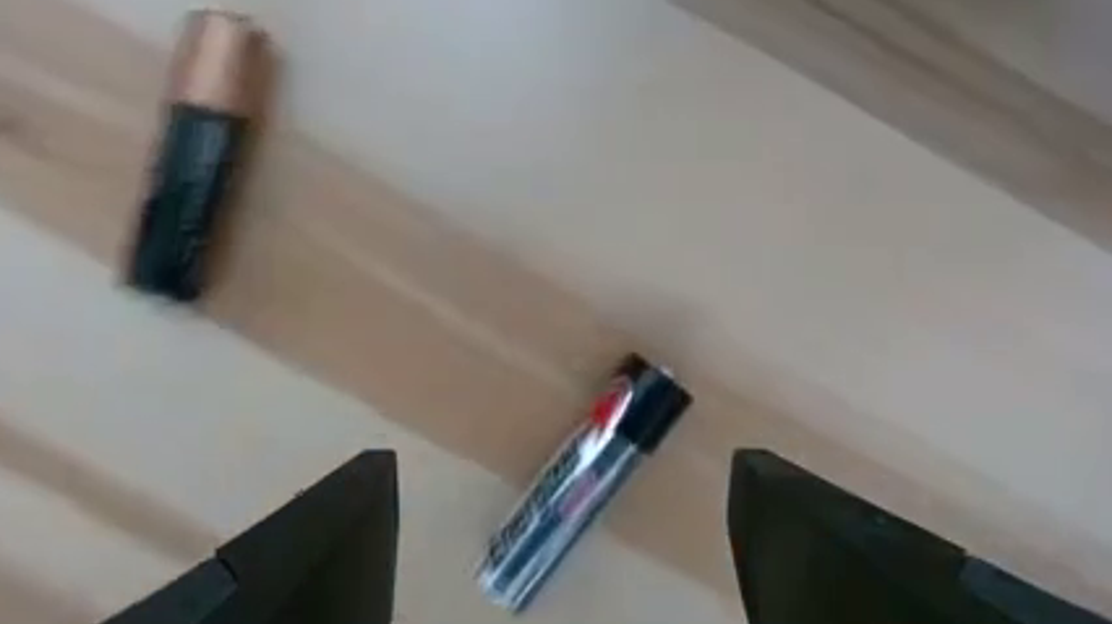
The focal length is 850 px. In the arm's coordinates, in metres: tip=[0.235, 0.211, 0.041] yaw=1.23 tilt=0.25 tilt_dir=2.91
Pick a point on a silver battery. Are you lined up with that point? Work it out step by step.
Silver battery: at (580, 489)
Going straight down, the gripper lands at: (549, 418)
Offset right in the picture ≈ 0.005 m
Offset up in the picture ≈ -0.009 m
Picture right, in the arm's axes = (cos(yaw), sin(yaw)) = (cos(1.23), sin(1.23)) = (0.334, 0.942)
Picture up, in the arm's axes = (-sin(yaw), cos(yaw)) = (-0.942, 0.334)
Move = offset right × picture right + offset up × picture up = 0.005 × (0.334, 0.942) + (-0.009) × (-0.942, 0.334) = (0.010, 0.002) m
New position = tip + move = (0.235, 0.211) + (0.010, 0.002) = (0.245, 0.213) m
Distance to move = √(0.010² + 0.002²) = 0.010 m
Lined up (within 0.02 m)? 0.010 < 0.02, so yes
